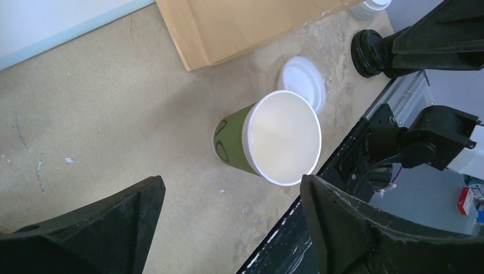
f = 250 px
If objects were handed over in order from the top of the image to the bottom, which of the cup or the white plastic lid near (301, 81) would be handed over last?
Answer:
the cup
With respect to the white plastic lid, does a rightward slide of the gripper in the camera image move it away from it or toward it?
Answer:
toward it
